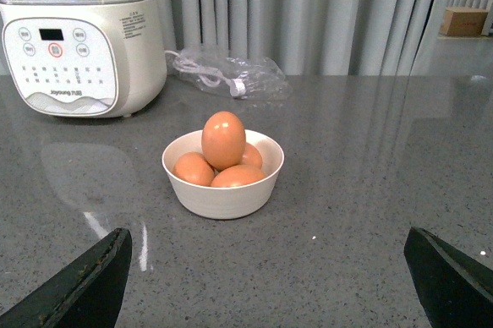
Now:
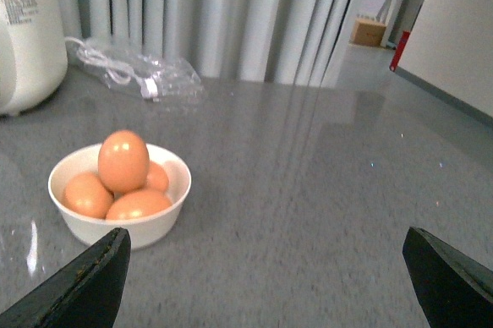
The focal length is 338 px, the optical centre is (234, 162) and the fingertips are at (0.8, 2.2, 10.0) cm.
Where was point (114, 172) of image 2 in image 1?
[216, 149]
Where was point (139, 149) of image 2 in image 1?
[237, 127]
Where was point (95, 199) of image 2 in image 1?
[200, 171]
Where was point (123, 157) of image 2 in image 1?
[224, 134]
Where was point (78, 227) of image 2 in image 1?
[186, 197]
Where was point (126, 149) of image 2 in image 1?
[225, 127]
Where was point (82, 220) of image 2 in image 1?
[191, 187]
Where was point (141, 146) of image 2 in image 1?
[239, 125]
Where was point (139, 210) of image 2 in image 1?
[238, 180]
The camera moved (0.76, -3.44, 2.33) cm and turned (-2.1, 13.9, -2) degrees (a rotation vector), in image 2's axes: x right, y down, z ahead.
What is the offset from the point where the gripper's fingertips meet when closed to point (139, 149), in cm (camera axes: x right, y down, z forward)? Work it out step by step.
In image 1: (237, 127)
Lens distortion: small
Without the rotation = (237, 127) rotated by (2.1, -13.9, 2) degrees = (155, 112)
Parallax in y = 112 - 149 = -37 px
Pixels from centre = 112 - 162 = -50 px
Depth = (focal length * move down - pixels from centre * move ahead) / parallax = (338 * (-3.44) - (-50) * 2.33) / (-37) = (-1162.72 - (-116.5)) / (-37) = -1046.22 / (-37) = 28.3 cm
Right of the camera = (x - centre x) * depth / focal length = (139 - 234) * 28.3 / 338 = -8.0 cm
Down from the camera = (y - centre y) * depth / focal length = (149 - 162) * 28.3 / 338 = -1.1 cm
Offset = (right, down, depth) - fingertips = (-8.0, -1.1, 28.3) - (0.8, 2.2, 10.0) = (-8.8, -3.3, 18.3) cm
Is that point where the fingertips would close? no
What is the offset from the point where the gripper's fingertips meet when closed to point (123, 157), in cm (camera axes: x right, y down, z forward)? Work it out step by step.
In image 1: (224, 134)
Lens distortion: small
Without the rotation = (224, 134) rotated by (2.1, -13.9, 2) degrees = (141, 118)
Parallax in y = 118 - 157 = -39 px
Pixels from centre = 118 - 162 = -44 px
Depth = (focal length * move down - pixels from centre * move ahead) / parallax = (338 * (-3.44) - (-44) * 2.33) / (-39) = (-1162.72 - (-102.52)) / (-39) = -1060.2 / (-39) = 27.2 cm
Right of the camera = (x - centre x) * depth / focal length = (123 - 234) * 27.2 / 338 = -8.9 cm
Down from the camera = (y - centre y) * depth / focal length = (157 - 162) * 27.2 / 338 = -0.4 cm
Offset = (right, down, depth) - fingertips = (-8.9, -0.4, 27.2) - (0.8, 2.2, 10.0) = (-9.7, -2.6, 17.2) cm
Is that point where the fingertips would close? no
